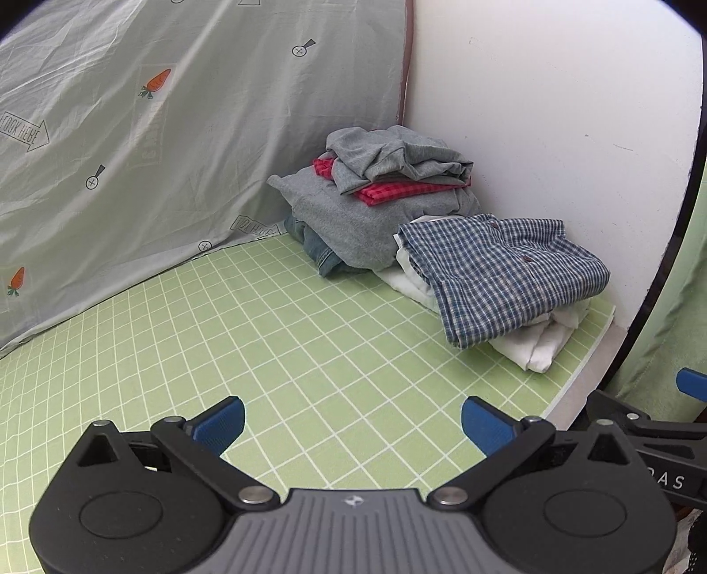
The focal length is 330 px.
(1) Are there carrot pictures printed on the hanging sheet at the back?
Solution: Yes, there are
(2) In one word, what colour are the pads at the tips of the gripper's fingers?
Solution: Blue
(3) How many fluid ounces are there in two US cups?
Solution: Two US cups contain 16 US fluid ounces.
(4) Work out how far the white wall @ (553, 111) is from the camera's viewpoint. Tell me briefly.
Solution: 0.414 m, roughly.
(5) The spot @ (530, 340) or the grey printed sheet @ (155, 133), farther from camera? Answer in a sentence.
Solution: That's the grey printed sheet.
(6) How much further away from here is the green grid mat @ (265, 336) than the folded blue checked shirt @ (499, 270)? Tell me briefly.
Solution: By about 0.070 m.
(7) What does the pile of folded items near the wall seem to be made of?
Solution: Cloth
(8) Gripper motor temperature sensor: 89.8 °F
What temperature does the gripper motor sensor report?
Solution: 89.8 °F
(9) Based on this photo, what's the distance between the grey printed sheet @ (155, 133) and the folded blue checked shirt @ (499, 270)? Tell me briefly.
Solution: Close to 0.645 m.
